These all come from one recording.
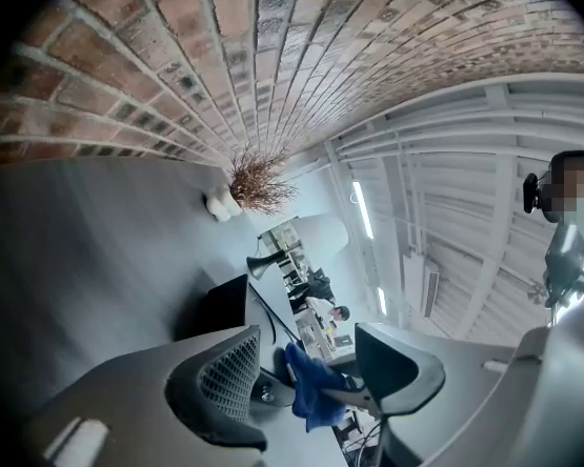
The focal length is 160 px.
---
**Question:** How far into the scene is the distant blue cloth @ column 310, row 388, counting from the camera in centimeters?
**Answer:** 20.4 centimetres

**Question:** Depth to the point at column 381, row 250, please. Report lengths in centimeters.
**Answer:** 334.2 centimetres

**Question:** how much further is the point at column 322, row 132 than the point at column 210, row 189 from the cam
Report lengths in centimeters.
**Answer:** 126.7 centimetres

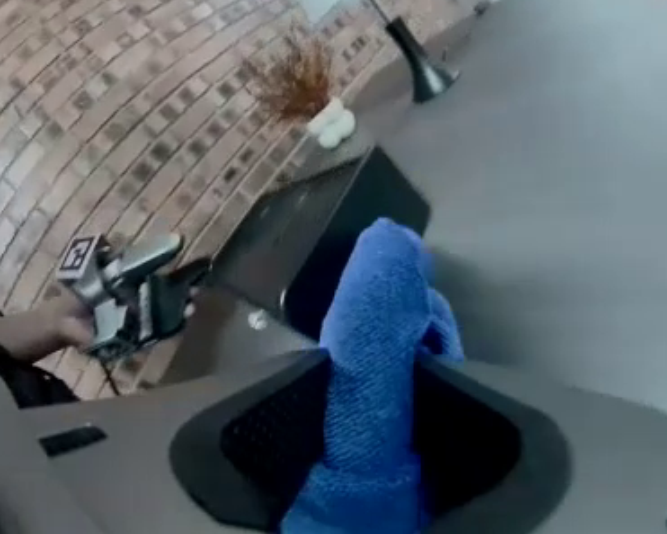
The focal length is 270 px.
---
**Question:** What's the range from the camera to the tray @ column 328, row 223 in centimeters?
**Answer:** 19.1 centimetres

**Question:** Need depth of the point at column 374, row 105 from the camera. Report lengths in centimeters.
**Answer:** 56.7 centimetres

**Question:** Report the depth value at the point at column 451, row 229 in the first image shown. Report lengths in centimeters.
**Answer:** 158.8 centimetres

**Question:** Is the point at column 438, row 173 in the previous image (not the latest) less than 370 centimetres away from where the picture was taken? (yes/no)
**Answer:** yes

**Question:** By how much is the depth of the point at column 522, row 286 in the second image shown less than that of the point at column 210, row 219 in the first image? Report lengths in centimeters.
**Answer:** 29.4 centimetres

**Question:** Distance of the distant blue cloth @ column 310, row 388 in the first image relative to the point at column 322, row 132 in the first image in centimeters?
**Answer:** 214.9 centimetres

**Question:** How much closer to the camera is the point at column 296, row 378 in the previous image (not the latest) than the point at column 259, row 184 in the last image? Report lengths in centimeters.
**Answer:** 55.7 centimetres

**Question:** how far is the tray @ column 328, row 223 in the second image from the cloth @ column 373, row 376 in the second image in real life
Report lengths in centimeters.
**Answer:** 11.7 centimetres

